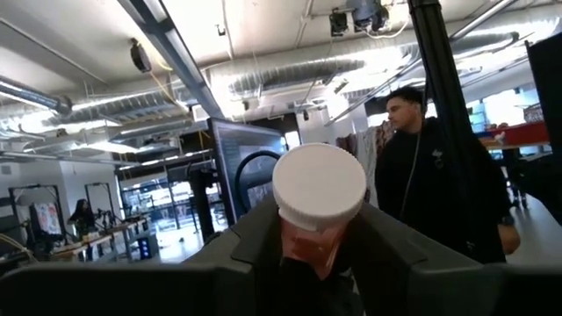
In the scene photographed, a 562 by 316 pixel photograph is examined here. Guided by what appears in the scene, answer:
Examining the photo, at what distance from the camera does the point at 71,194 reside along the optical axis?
495.8 centimetres

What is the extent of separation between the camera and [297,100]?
17.027ft

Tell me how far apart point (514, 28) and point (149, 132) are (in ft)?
19.11

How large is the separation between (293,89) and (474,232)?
475.3cm

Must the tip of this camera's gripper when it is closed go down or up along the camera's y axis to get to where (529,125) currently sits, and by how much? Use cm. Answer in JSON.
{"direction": "up", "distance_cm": 28.4}

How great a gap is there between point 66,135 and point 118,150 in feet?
2.77

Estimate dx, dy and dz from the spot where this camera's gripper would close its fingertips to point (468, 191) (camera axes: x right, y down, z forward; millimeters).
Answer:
(281, 30, 333)

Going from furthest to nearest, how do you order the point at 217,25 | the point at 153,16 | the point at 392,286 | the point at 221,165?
1. the point at 217,25
2. the point at 153,16
3. the point at 221,165
4. the point at 392,286

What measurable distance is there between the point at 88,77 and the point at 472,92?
5868 millimetres

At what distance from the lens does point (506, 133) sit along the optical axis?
2281mm

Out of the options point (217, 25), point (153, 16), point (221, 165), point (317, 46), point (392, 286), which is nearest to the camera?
point (392, 286)

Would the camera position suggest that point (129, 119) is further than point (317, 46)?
Yes

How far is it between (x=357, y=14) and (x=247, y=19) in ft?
4.14

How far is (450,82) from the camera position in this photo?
452 mm

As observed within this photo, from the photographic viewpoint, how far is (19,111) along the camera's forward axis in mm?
3842

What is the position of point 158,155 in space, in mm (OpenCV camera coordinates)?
(-2362, -96, 5366)

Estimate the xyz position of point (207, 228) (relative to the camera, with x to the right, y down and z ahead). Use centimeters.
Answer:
(-27.1, 24.3, 101.8)

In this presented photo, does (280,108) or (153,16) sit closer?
(153,16)

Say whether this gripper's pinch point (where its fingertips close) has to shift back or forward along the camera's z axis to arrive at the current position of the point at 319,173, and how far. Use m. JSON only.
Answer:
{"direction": "back", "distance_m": 0.030}

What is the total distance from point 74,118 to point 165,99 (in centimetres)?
133.3

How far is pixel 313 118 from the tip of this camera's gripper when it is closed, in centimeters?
543.8

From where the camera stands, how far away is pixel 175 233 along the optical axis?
5.18 m

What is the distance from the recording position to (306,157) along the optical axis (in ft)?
0.27

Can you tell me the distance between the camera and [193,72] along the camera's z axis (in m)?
3.07

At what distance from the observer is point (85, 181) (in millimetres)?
5107

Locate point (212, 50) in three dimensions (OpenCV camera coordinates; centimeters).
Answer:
(-93.3, -144.8, 371.3)

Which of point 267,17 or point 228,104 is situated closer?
point 267,17
